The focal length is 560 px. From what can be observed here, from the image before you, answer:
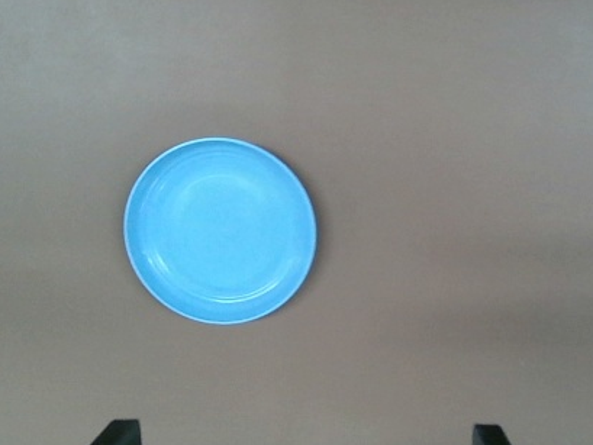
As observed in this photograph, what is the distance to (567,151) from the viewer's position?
568 millimetres

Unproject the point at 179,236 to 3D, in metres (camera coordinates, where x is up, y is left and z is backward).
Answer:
(-0.016, 0.123, -0.610)

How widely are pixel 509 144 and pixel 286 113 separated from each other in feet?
0.772

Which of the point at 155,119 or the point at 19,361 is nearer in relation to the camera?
the point at 155,119

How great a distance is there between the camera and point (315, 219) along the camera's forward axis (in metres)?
0.601

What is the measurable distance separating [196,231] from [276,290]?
0.105m

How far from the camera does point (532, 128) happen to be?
56.6cm

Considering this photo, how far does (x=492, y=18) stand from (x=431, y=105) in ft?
0.344

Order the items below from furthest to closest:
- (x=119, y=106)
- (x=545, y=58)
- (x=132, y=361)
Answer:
(x=132, y=361), (x=119, y=106), (x=545, y=58)

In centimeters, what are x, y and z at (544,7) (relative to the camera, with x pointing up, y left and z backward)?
(21.6, -24.9, -54.4)

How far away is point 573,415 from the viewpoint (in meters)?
0.618

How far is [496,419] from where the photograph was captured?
2.059 ft

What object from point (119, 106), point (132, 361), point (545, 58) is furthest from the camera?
point (132, 361)

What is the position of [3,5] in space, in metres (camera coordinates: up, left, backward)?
(0.218, 0.292, -0.591)

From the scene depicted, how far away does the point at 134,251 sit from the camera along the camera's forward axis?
0.608 meters

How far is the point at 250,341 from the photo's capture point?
634 millimetres

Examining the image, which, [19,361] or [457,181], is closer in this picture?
[457,181]

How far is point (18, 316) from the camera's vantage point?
652mm

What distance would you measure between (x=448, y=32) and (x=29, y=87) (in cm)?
43.3

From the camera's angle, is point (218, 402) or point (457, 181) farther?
point (218, 402)

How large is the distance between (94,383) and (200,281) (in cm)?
17.9

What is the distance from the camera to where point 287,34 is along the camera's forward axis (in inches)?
22.46

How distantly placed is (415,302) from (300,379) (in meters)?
0.157
